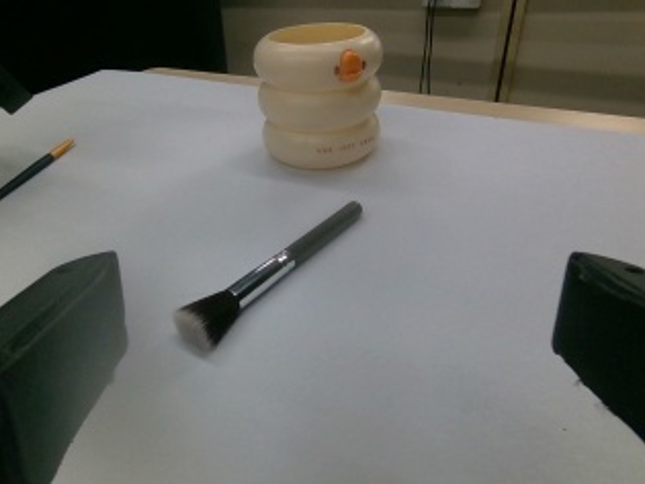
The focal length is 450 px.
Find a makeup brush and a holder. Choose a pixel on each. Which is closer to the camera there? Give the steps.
Makeup brush: at (275, 273), depth ≈ 25.5 cm
Holder: at (320, 93), depth ≈ 33.2 cm
Compare the depths: 25.5 < 33.2
Closer to the camera: makeup brush
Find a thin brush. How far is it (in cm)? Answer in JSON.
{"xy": [19, 181], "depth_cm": 39.0}
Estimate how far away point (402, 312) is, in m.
0.23
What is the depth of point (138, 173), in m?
0.39
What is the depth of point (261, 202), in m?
0.34
